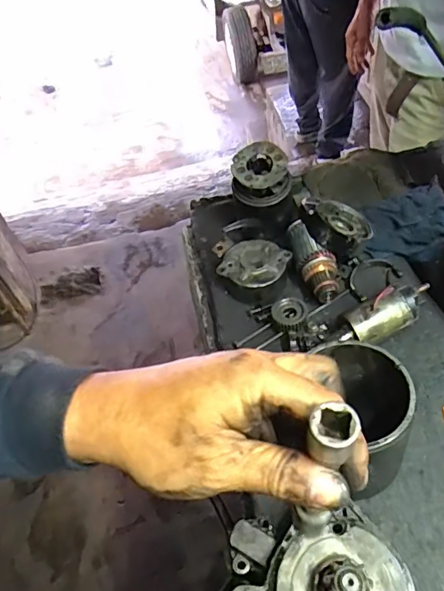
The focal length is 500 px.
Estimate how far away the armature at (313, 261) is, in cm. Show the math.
Endpoints: (295, 221), (333, 298)
Physical span ≈ 10.9 cm
Span in the image = sqrt((333 - 295)^2 + (298 - 221)^2) = 86 px
Distance from the camera = focal length * physical span / span in the image = 500 * 10.9 / 86 = 63.4 cm
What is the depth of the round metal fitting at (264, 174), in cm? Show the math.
Endpoints: (261, 140), (261, 207)
Physical span ≈ 8.6 cm
Span in the image = 207 - 140 = 67 px
Distance from the camera = focal length * physical span / span in the image = 500 * 8.6 / 67 = 64.2 cm
